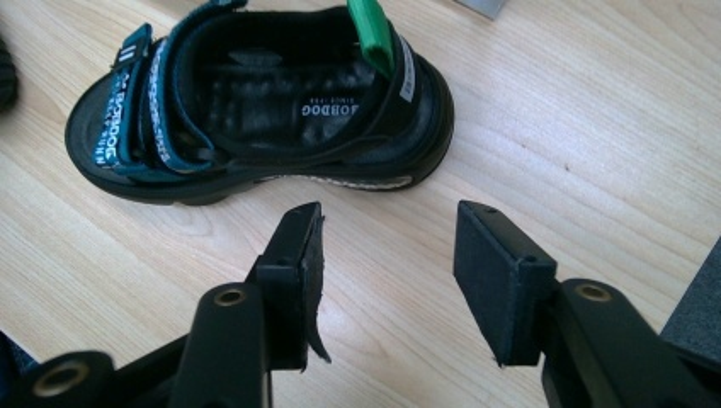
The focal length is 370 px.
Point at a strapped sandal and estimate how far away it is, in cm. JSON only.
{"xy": [269, 96], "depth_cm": 18.4}
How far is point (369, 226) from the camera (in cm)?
19.7
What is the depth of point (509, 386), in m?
0.180
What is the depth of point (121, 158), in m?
0.149
